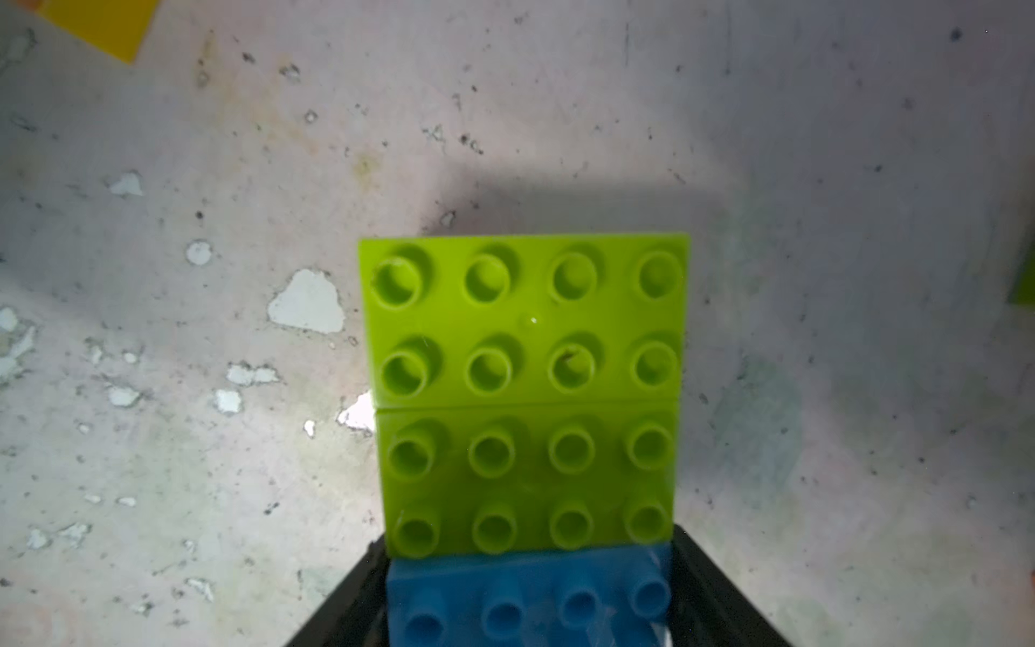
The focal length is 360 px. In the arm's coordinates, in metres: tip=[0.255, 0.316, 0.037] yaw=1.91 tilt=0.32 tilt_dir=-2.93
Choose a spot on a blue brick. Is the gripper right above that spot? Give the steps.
Blue brick: at (584, 598)
Going straight down, the gripper lands at: (524, 541)
Gap right in the picture ≈ 0.013 m
Gap up in the picture ≈ 0.000 m
Picture right, in the arm's axes = (cos(yaw), sin(yaw)) = (cos(1.91), sin(1.91)) = (-0.333, 0.943)
Picture up, in the arm's axes = (-sin(yaw), cos(yaw)) = (-0.943, -0.333)
Move = gap right · picture right + gap up · picture up = 0.013 · (-0.333, 0.943) + 0.000 · (-0.943, -0.333) = (-0.004, 0.012) m
New position = tip + move = (0.255, 0.316) + (-0.004, 0.012) = (0.251, 0.328) m
Length of the move = √((-0.004)² + 0.012²) = 0.013 m
Lined up (within 0.02 m)? 0.013 < 0.02, so yes
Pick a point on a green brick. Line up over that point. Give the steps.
Green brick: at (454, 510)
Going straight down, the gripper lands at: (524, 541)
Gap right in the picture ≈ -0.015 m
Gap up in the picture ≈ 0.018 m
Picture right, in the arm's axes = (cos(yaw), sin(yaw)) = (cos(1.91), sin(1.91)) = (-0.333, 0.943)
Picture up, in the arm's axes = (-sin(yaw), cos(yaw)) = (-0.943, -0.333)
Move = gap right · picture right + gap up · picture up = -0.015 · (-0.333, 0.943) + 0.018 · (-0.943, -0.333) = (-0.012, -0.020) m
New position = tip + move = (0.255, 0.316) + (-0.012, -0.020) = (0.243, 0.296) m
Length of the move = √((-0.012)² + (-0.020)²) = 0.023 m
Lined up before moving (within 0.02 m)? 0.023 ≥ 0.02, so no
